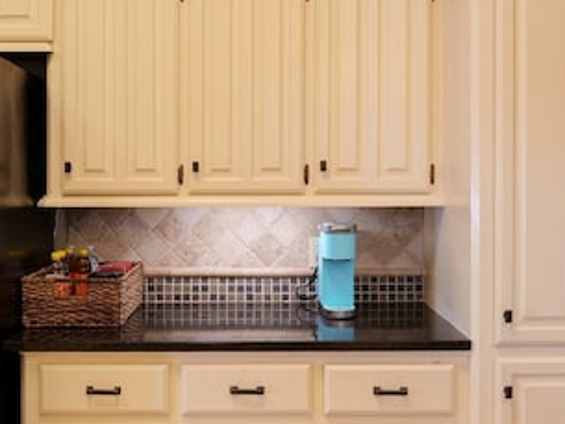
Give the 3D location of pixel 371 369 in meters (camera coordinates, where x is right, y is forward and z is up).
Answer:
(0.25, 2.20, -0.46)

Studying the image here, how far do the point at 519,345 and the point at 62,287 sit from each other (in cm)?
137

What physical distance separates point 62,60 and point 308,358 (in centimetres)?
128

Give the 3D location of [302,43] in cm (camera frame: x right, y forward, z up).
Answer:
(6, 256, 56)

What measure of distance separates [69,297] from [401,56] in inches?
53.3

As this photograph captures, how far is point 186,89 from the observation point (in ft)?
8.25

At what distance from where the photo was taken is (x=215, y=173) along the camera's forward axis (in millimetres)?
2520

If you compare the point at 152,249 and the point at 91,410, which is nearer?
the point at 91,410

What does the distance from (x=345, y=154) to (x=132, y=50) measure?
2.62ft

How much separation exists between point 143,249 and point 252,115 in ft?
2.23

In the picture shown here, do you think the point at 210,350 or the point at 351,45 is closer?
the point at 210,350

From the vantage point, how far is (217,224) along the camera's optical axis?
9.27 ft

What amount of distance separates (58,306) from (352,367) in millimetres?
917

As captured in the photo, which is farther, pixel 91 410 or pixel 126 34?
pixel 126 34

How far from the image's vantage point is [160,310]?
2.74 meters

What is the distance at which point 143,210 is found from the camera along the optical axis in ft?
9.18

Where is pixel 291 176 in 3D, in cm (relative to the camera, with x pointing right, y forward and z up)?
(3, 256, 12)

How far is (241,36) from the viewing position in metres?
2.54

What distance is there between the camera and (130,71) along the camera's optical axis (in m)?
2.49

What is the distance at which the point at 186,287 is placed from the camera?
2.79 m

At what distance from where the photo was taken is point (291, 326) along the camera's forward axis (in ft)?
8.01
